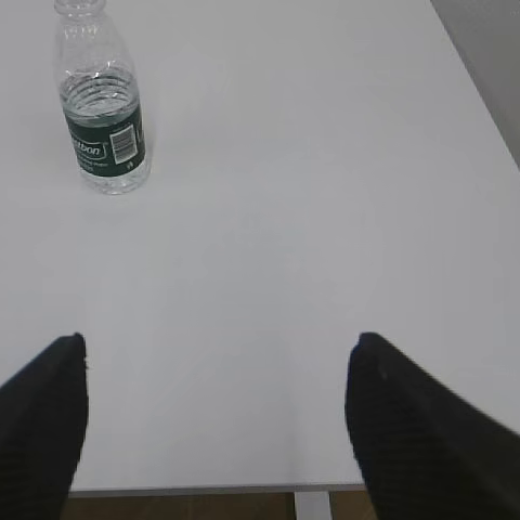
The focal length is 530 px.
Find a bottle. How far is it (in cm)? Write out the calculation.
Location: (93, 65)
Endpoints: (61, 102), (137, 87)
Apparent size = sqrt((137 - 61)^2 + (102 - 87)^2) = 77 px
Actual size ≈ 5.6 cm
Depth = focal length * actual size / apparent size = 530 * 5.6 / 77 = 38.5 cm
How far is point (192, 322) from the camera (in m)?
0.378
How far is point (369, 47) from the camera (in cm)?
58.5
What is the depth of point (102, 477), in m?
0.316
